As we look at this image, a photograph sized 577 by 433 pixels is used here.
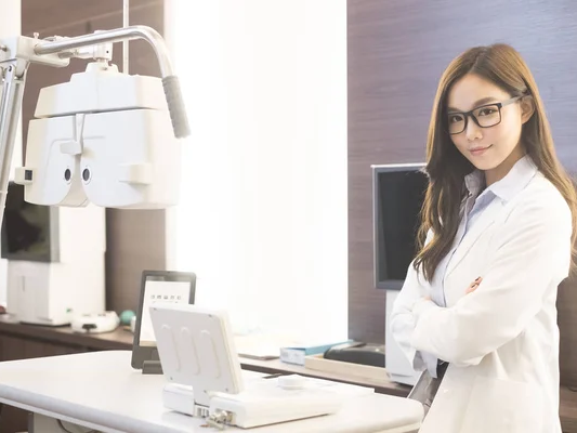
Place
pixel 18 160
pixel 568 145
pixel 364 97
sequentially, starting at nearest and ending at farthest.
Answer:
pixel 568 145
pixel 364 97
pixel 18 160

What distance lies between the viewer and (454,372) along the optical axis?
6.45 feet

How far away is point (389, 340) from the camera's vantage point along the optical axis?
2.81 metres

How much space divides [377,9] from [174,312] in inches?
75.2

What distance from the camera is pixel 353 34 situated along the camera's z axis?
3403 millimetres

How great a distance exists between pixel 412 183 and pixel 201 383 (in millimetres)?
1308

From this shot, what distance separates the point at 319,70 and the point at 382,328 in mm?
1041

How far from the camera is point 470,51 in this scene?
2051 mm

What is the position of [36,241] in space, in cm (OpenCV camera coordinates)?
(-115, 12, 413)

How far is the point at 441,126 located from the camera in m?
2.08

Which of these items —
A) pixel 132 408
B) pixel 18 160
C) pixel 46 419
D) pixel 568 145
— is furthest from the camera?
pixel 18 160

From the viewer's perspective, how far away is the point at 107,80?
1957mm

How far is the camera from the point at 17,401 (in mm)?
2081

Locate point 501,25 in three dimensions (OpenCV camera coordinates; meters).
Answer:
(0.69, -0.62, 2.95)

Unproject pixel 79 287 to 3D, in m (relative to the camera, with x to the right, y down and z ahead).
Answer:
(-0.96, 0.33, 4.19)

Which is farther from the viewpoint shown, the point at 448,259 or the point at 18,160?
the point at 18,160

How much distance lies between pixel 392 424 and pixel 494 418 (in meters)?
0.25

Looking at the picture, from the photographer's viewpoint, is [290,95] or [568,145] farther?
[290,95]

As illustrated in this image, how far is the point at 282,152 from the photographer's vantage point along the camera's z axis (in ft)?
12.2

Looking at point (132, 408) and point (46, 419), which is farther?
point (46, 419)

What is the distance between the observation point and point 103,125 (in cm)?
194

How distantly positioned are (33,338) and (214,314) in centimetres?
270

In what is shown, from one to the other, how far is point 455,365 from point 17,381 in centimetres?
102
